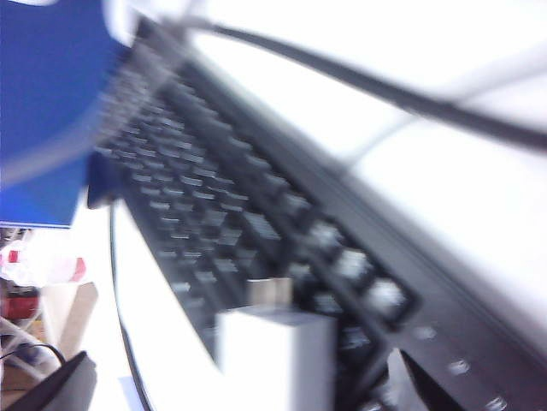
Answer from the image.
Figure out whether the surface at x=444, y=122 or the surface at x=258, y=145 is nearer the camera. Format: JSON Answer: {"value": "surface at x=444, y=122"}
Figure out whether the surface at x=149, y=215 or the surface at x=379, y=110 is nearer the camera. Format: JSON Answer: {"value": "surface at x=379, y=110"}
Figure out whether the surface at x=467, y=300 or the surface at x=340, y=94 is nearer the camera. Format: JSON Answer: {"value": "surface at x=467, y=300"}
